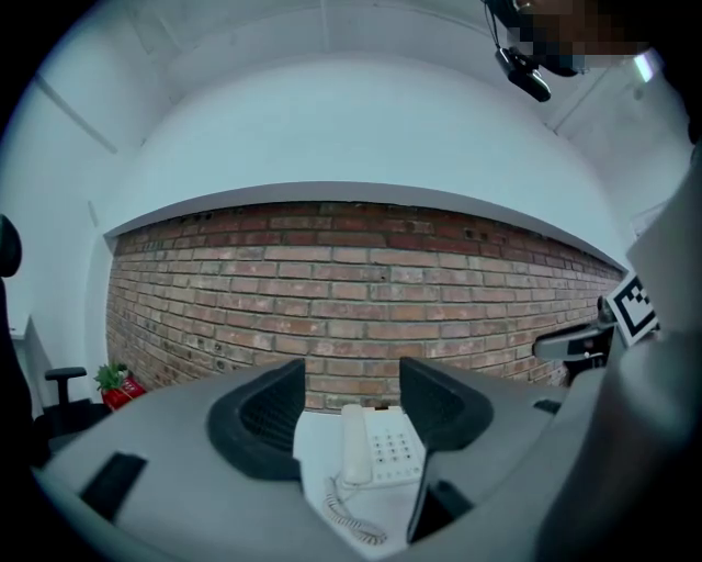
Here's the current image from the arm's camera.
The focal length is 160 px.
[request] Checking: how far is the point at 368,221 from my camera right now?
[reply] 544 mm
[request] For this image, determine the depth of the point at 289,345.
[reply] 473 mm
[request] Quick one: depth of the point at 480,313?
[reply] 485 mm
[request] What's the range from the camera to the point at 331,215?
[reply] 549 mm
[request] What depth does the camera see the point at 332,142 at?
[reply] 437 mm
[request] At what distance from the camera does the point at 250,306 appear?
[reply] 495 mm
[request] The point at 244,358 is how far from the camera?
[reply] 463 mm
